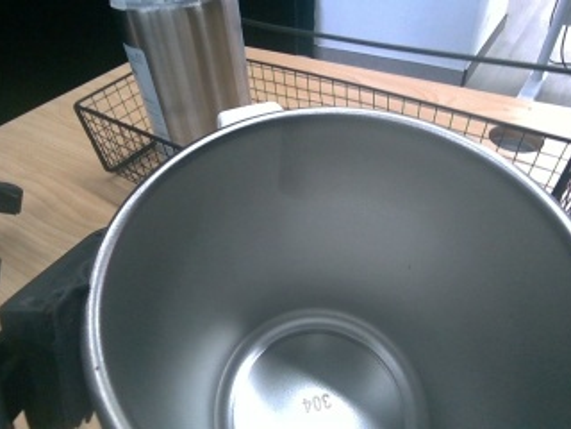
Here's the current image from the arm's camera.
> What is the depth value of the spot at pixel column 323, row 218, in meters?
0.100
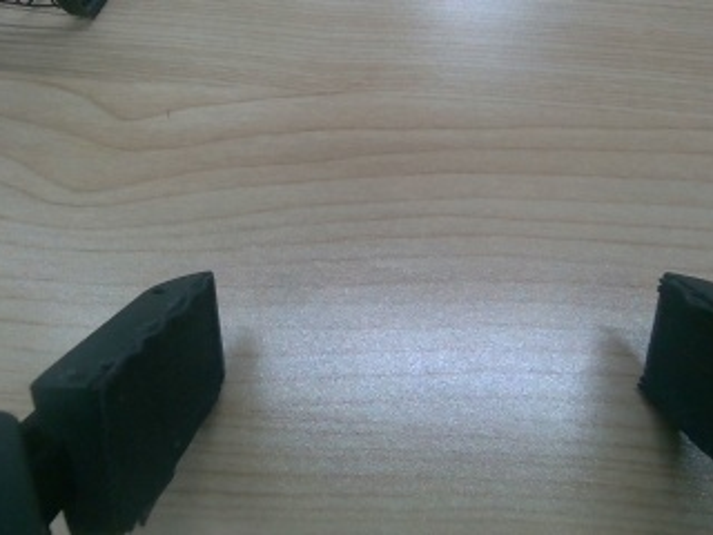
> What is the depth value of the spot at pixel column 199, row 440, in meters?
0.100
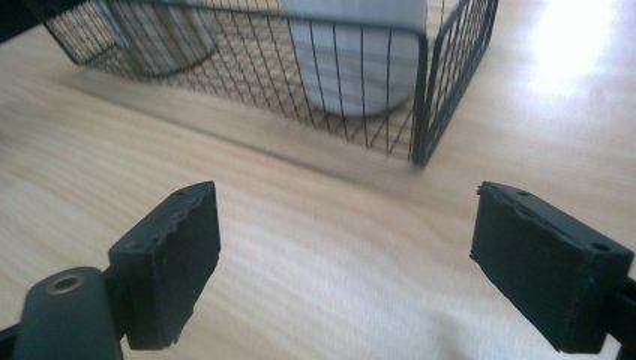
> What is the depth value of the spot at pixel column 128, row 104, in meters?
0.285
